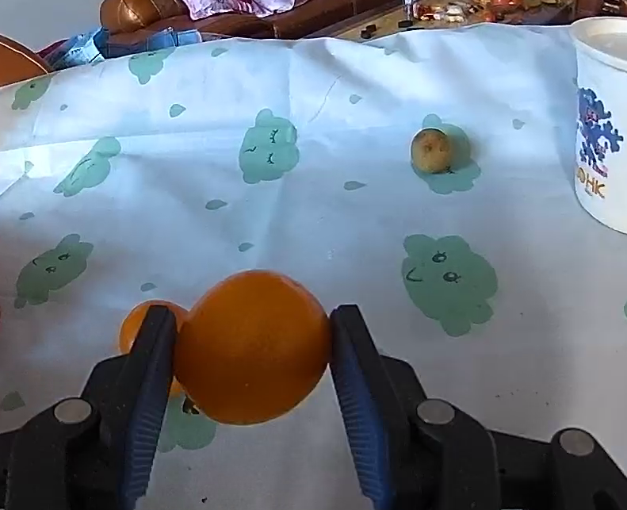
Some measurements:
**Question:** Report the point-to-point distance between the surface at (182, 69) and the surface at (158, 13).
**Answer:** 223.6 cm

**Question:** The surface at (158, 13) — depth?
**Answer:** 219.3 cm

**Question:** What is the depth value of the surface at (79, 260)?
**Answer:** 26.6 cm

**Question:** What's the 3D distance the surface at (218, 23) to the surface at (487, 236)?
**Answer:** 208.0 cm

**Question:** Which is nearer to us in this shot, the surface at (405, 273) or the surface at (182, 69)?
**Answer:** The surface at (405, 273)

